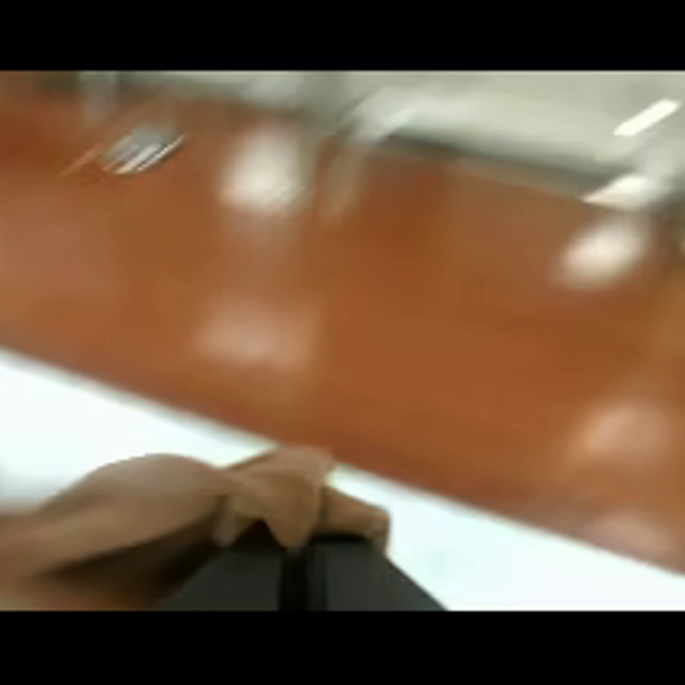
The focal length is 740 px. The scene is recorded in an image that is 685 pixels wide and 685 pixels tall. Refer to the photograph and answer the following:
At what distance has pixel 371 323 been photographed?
1084mm

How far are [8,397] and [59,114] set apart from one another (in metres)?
0.709

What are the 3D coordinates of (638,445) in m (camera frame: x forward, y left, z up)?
(0.962, -0.375, -0.132)

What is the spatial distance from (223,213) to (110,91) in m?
0.415

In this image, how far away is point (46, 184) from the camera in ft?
4.107

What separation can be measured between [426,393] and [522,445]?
0.140 meters

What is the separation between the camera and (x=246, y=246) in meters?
1.182

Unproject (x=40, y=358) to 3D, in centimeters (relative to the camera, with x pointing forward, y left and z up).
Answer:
(98.1, 41.2, -2.1)

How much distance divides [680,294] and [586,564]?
0.533m

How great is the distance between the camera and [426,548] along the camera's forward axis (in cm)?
83.4

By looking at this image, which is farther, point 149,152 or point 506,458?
point 149,152

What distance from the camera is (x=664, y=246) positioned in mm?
1275

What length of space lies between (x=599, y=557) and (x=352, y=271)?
0.547m

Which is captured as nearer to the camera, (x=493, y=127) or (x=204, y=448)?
(x=204, y=448)

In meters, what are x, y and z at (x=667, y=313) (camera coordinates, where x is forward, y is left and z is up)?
(1.148, -0.484, 0.042)

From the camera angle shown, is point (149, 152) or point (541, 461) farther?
point (149, 152)

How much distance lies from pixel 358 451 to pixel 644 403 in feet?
1.310

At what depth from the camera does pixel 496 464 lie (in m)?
0.919

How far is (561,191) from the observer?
1.293 m

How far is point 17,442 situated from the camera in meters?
0.894

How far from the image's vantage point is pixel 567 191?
1.290 metres
